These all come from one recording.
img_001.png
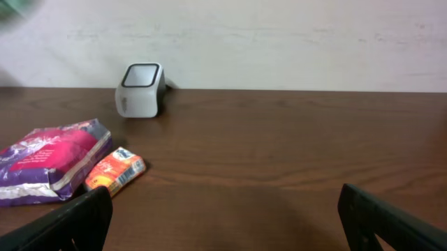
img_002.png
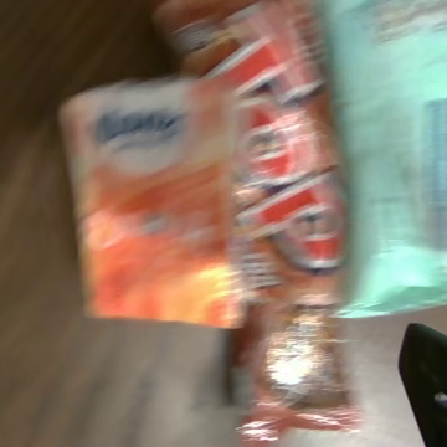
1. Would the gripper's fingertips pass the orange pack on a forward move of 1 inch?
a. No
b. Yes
a
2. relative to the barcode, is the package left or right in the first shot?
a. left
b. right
a
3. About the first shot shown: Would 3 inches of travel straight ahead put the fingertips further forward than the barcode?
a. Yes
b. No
b
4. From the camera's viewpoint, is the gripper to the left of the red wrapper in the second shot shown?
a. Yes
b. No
a
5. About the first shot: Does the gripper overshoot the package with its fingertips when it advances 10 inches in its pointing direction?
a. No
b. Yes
b
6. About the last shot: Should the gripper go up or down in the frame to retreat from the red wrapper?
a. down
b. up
a
